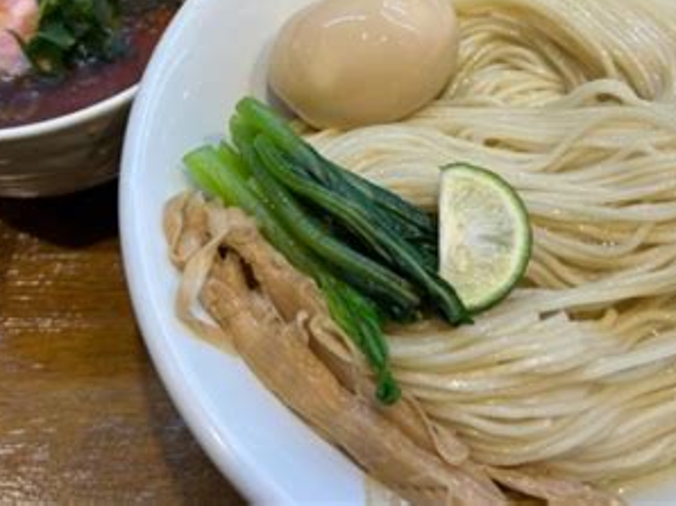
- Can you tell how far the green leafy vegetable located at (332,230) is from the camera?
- 399 mm
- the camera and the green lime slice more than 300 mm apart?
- Yes
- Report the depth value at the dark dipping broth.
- 452 mm
